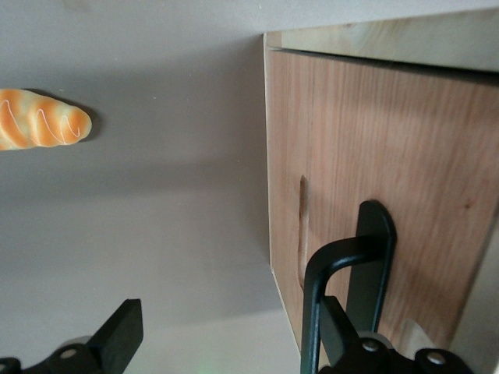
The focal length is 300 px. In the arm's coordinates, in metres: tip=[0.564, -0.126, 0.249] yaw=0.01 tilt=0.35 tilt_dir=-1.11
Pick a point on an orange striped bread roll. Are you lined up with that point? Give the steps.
Orange striped bread roll: pixel (35, 120)
Where the gripper would land: (209, 144)
Gap right in the picture: about -0.174 m
Gap up in the picture: about 0.048 m
Picture right, in the arm's axes = (cos(yaw), sin(yaw)) = (cos(0.01), sin(0.01)) = (1.000, 0.010)
Picture up, in the arm's axes = (-sin(yaw), cos(yaw)) = (-0.010, 1.000)
Move = gap right * picture right + gap up * picture up = -0.174 * (1.000, 0.010) + 0.048 * (-0.010, 1.000) = (-0.174, 0.046) m
Goal = tip + move = (0.564, -0.126) + (-0.174, 0.046) = (0.390, -0.080) m
Length of the move = sqrt((-0.174)^2 + 0.046^2) = 0.180 m
Lined up (within 0.02 m)? 0.180 >= 0.02, so no
